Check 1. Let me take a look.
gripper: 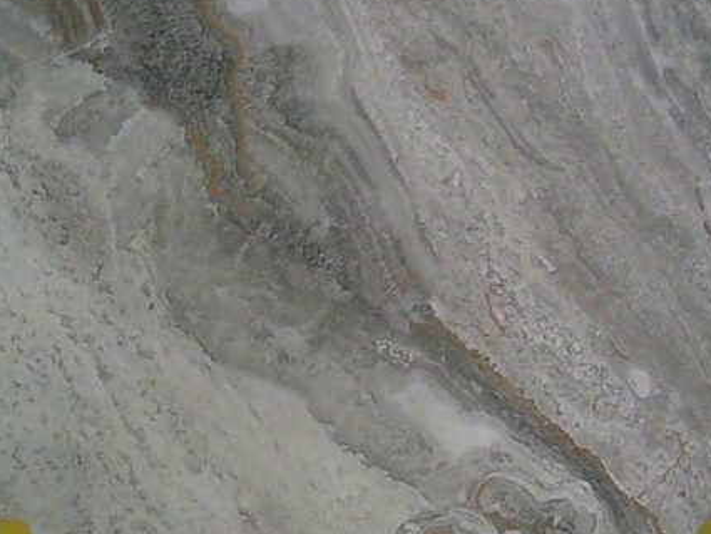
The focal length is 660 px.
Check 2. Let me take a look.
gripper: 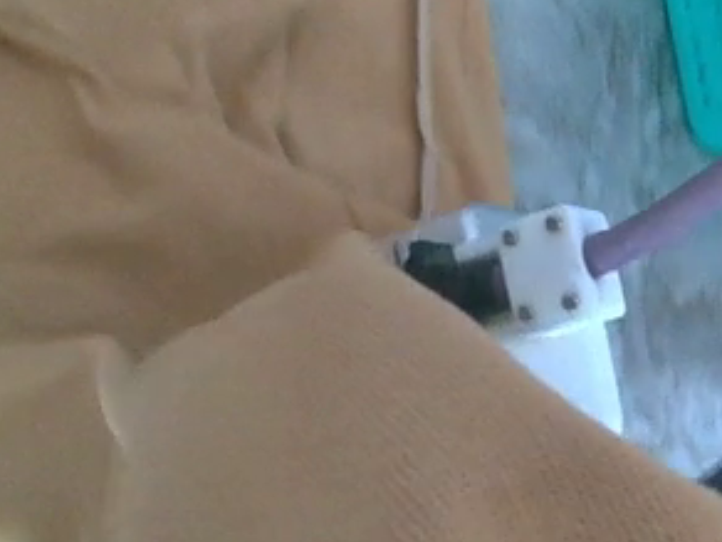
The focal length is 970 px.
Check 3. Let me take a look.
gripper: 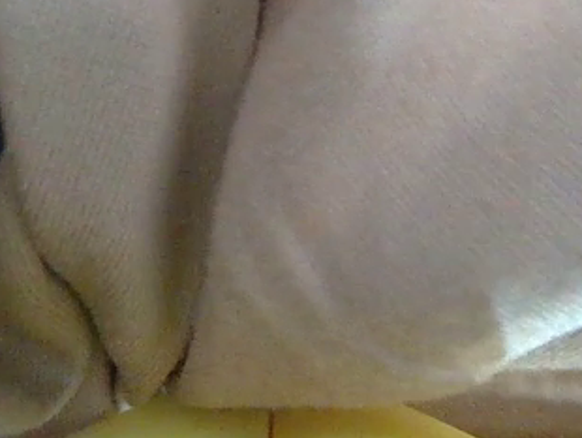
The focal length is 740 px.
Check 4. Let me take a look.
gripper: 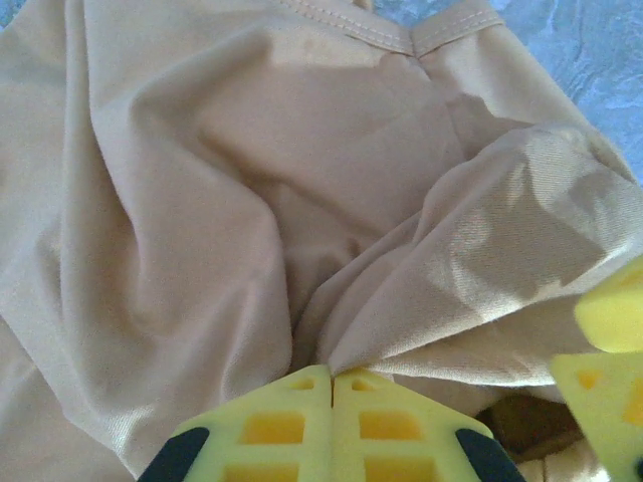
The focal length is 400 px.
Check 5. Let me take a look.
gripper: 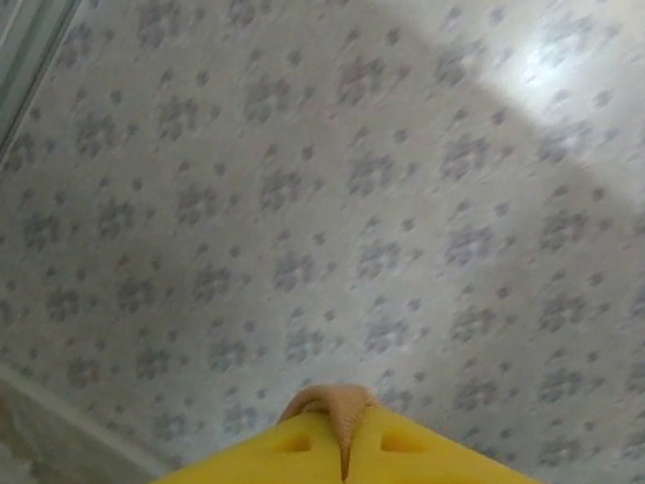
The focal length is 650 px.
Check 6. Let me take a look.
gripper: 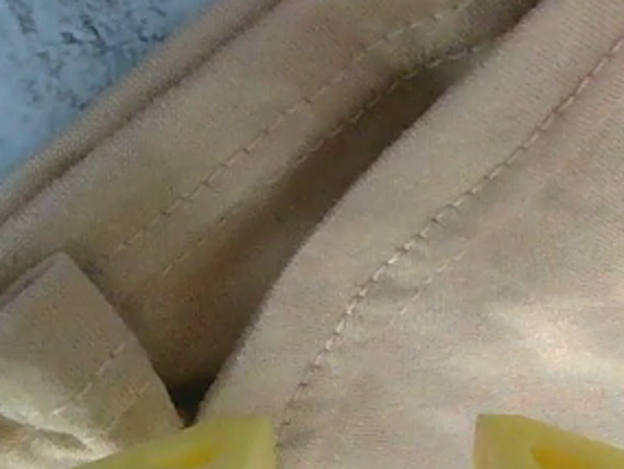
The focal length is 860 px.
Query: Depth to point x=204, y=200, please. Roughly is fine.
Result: 92 mm
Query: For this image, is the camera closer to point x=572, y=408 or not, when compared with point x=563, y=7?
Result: No
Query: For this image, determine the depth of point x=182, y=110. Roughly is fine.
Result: 87 mm
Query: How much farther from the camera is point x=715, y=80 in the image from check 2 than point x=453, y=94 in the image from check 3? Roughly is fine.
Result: 293 mm
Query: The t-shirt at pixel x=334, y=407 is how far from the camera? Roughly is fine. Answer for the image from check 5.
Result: 87 mm
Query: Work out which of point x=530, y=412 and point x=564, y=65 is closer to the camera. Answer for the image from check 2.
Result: Point x=530, y=412
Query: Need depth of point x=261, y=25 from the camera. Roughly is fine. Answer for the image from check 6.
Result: 85 mm
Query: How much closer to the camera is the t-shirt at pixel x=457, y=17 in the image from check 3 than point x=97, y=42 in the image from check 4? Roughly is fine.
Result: 51 mm
